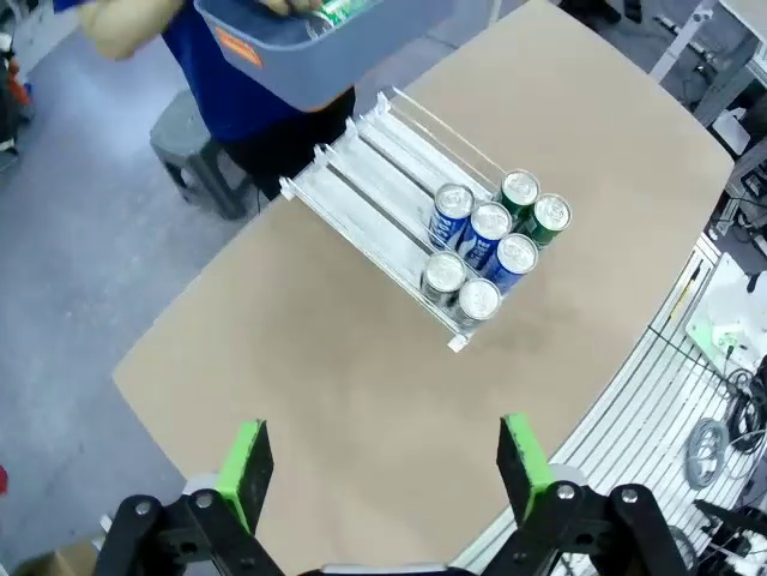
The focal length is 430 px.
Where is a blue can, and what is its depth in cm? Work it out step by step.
Location: (491, 221)
Edge pixels: (468, 222), (497, 244)
Size in the image = √((497 - 468)² + (244 - 222)²) = 36 px
Real size ≈ 4.5 cm
Distance from the camera = focal length · real size / size in the image = 430 · 4.5 / 36 = 53.8 cm
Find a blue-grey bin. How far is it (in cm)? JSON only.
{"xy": [307, 71], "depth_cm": 35.6}
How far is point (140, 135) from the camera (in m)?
1.743
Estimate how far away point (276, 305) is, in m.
0.653
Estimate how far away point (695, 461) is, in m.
0.686
